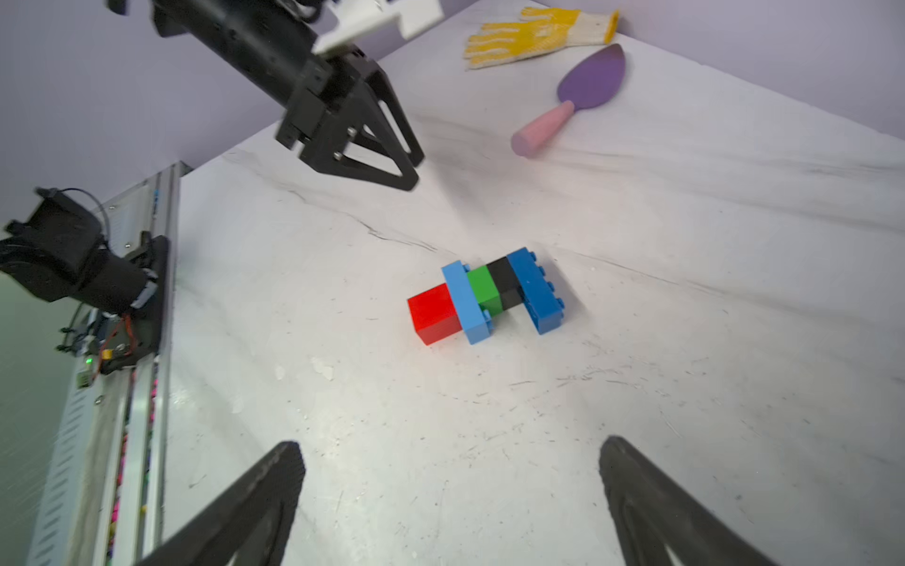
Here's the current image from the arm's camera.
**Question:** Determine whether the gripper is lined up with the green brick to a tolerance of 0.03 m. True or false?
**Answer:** false

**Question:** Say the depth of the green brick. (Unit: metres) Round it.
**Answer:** 0.29 m

